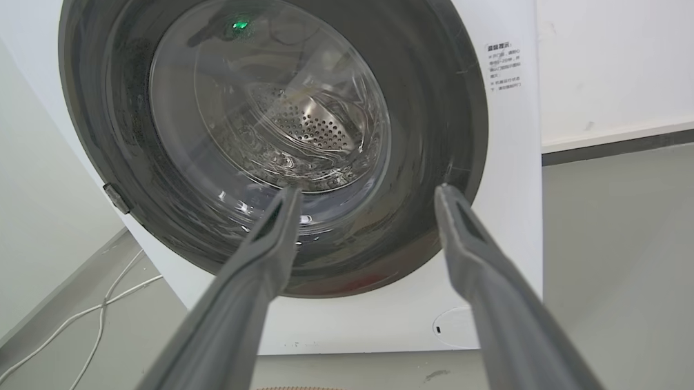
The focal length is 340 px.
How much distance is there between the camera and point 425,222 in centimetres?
40.3

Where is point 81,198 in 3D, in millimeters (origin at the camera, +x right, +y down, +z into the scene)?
(-909, 10, 1188)

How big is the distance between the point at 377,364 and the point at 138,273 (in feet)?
3.104

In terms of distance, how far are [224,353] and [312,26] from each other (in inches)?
13.94

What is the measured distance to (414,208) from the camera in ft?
1.313

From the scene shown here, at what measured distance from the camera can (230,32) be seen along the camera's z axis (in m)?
0.383

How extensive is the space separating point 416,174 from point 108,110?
0.377 meters

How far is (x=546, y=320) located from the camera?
0.071 meters

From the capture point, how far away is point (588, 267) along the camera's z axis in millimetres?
668

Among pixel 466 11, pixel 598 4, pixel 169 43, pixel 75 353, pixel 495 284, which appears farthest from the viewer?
pixel 75 353

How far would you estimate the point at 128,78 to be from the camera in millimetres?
396

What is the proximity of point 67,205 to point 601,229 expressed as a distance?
1548 mm

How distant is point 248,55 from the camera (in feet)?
1.337

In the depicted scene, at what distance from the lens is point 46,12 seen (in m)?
0.394

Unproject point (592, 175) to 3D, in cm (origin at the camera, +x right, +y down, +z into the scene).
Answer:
(67.5, -5.3, 89.4)

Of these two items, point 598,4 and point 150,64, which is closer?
point 150,64

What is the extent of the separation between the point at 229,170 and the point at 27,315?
39.45 inches

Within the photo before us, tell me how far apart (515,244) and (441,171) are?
16.7 centimetres

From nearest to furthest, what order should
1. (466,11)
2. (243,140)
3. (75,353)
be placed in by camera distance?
(466,11)
(243,140)
(75,353)

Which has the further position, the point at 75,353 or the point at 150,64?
the point at 75,353

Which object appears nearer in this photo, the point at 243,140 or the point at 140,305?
the point at 243,140

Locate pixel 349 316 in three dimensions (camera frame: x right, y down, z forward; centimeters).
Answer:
(0.4, 20.6, 58.8)

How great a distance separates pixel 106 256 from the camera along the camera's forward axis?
1.290 m
